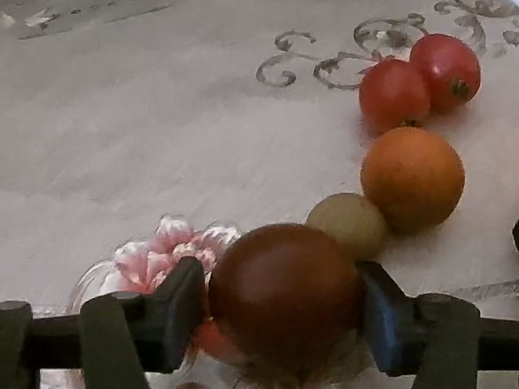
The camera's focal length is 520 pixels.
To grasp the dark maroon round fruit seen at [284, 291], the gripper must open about 3.5 centimetres.
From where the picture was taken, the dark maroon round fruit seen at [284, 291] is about 11.7 centimetres away.
